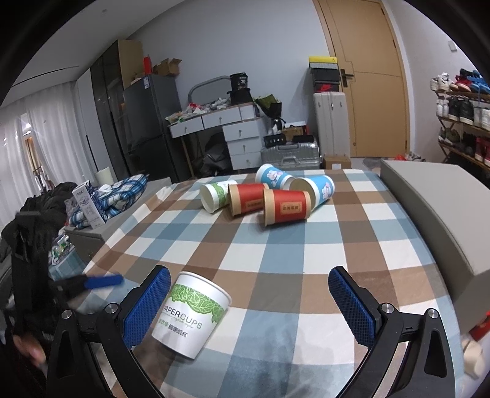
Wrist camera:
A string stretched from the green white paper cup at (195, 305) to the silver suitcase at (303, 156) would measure 138 centimetres.
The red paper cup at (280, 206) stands 6 centimetres high.
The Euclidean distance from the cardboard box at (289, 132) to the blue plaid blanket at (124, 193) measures 132 centimetres.
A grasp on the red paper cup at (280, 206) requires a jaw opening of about 5 centimetres.
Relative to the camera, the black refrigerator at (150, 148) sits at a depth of 185 centimetres.
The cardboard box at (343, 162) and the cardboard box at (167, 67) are 217 centimetres apart.
